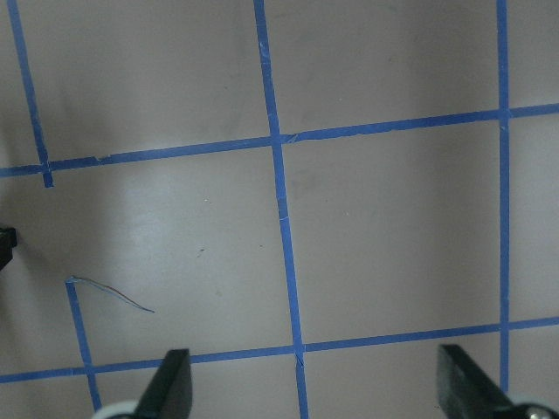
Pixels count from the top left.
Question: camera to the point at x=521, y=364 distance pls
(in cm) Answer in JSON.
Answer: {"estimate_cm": 47.6}

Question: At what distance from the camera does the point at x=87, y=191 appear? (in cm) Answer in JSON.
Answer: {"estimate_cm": 43.5}

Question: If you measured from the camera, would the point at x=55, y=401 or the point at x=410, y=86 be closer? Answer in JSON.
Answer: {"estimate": "point at x=410, y=86"}

